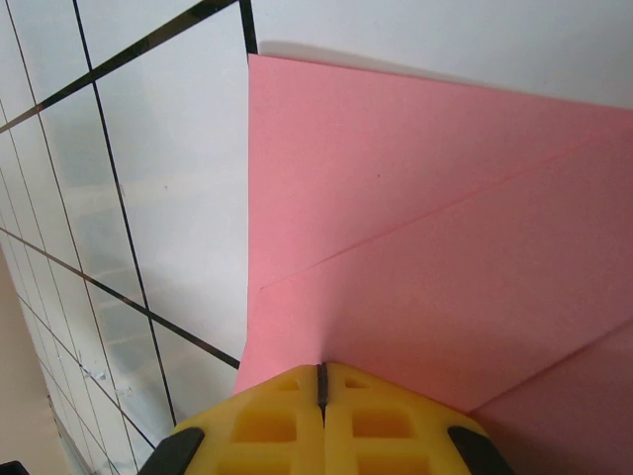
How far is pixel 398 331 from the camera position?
7.5cm

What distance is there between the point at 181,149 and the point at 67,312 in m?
0.27

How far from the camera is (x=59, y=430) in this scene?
63.3cm

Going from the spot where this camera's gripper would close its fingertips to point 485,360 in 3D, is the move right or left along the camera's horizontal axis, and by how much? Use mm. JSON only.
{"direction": "right", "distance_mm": 26}

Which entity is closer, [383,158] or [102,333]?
[383,158]

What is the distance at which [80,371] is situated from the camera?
0.35m

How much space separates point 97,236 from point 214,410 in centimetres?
16.2

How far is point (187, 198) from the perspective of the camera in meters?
0.12

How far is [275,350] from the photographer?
0.351 feet

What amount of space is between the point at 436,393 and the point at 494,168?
43mm

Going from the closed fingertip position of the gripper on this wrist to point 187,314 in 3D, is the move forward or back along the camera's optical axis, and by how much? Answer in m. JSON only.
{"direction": "forward", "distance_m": 0.051}

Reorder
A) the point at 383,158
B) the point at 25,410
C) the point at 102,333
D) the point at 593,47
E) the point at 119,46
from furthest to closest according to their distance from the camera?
the point at 25,410, the point at 102,333, the point at 119,46, the point at 383,158, the point at 593,47

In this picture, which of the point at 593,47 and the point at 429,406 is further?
the point at 429,406

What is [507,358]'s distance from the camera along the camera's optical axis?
61mm

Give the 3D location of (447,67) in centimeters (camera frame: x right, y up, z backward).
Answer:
(1.9, 2.5, -5.6)

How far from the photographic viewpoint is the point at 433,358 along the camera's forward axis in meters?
0.07

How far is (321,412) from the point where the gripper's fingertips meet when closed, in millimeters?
25

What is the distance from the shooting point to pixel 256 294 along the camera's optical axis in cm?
10.7

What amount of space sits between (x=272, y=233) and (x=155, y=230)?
2.71 inches

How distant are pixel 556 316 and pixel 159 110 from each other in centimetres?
11.5

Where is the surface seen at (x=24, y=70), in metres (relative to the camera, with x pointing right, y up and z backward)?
(-0.162, 0.095, -0.215)

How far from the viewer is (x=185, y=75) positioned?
4.07 inches

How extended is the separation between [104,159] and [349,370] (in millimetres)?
138

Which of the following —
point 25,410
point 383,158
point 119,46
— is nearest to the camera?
point 383,158

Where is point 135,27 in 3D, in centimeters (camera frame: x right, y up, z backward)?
(-5.4, 6.4, -11.5)

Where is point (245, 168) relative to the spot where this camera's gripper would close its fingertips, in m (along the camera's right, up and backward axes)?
(-0.019, 0.052, -0.003)

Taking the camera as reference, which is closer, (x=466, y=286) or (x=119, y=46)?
(x=466, y=286)
